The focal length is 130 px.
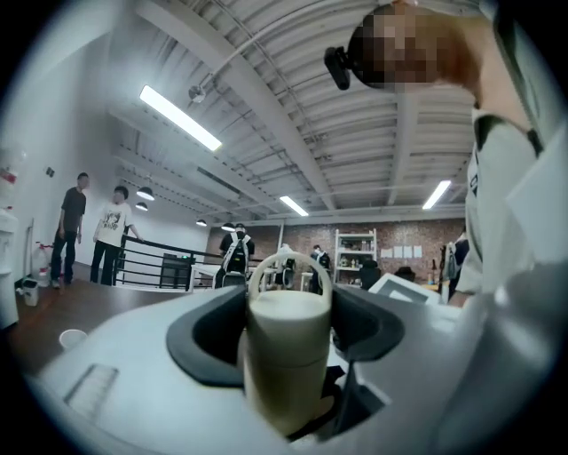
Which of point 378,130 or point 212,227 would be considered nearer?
point 378,130

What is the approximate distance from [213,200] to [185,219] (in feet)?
6.929

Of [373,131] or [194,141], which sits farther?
[194,141]

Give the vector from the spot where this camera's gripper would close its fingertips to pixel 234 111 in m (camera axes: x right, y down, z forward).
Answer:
(-0.713, -1.642, 1.389)

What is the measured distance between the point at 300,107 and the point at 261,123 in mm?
624

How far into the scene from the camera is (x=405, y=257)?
8.919ft

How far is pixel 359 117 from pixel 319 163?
1.132 m

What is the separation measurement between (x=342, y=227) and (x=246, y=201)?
3.220m

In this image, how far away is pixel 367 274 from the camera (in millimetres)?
2483

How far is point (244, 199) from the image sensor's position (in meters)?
4.314

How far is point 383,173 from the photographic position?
2.305 m

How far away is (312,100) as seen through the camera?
4.259 feet

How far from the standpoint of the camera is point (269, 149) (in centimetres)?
222.9

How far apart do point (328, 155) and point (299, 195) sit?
1.655 m

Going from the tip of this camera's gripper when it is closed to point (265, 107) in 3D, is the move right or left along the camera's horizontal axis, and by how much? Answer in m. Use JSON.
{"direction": "left", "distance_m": 0.220}

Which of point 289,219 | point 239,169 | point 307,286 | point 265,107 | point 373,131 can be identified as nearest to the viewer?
point 265,107

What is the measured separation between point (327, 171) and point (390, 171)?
4.270ft

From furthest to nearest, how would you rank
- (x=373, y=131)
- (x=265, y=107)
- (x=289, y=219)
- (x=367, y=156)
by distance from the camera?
(x=289, y=219), (x=367, y=156), (x=373, y=131), (x=265, y=107)

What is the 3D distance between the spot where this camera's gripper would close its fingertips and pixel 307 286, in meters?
3.965

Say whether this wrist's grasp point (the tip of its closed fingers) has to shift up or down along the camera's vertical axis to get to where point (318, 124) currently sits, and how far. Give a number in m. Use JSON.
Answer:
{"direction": "up", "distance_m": 1.464}

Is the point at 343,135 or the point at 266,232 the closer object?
the point at 343,135

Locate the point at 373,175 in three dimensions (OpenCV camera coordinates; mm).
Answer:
(1865, -1019, 2434)

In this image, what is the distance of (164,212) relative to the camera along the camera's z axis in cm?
430.5

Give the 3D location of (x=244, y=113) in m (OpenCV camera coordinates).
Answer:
(-0.566, -1.561, 1.532)

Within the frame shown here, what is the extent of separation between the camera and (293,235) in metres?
4.582

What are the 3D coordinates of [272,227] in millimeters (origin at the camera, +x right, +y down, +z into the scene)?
(-479, 122, 5035)

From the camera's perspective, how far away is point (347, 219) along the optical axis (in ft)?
12.472
